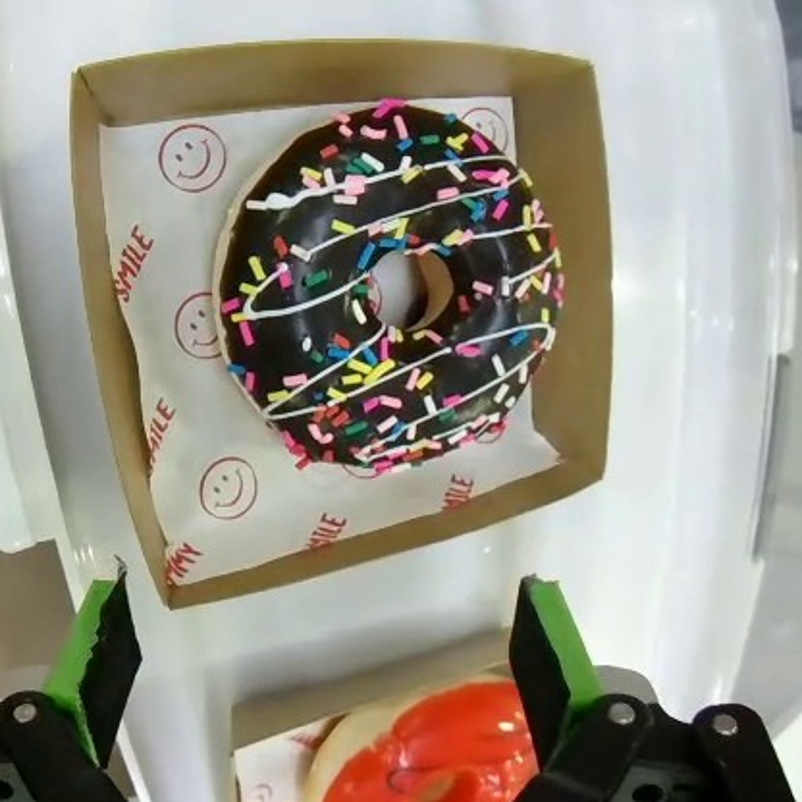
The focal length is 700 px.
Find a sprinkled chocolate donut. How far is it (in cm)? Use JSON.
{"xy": [396, 176], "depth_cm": 15.4}
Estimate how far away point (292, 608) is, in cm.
21.5
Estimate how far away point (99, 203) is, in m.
0.16
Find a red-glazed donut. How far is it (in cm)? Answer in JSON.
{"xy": [452, 762], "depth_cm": 21.3}
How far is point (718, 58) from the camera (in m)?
0.23
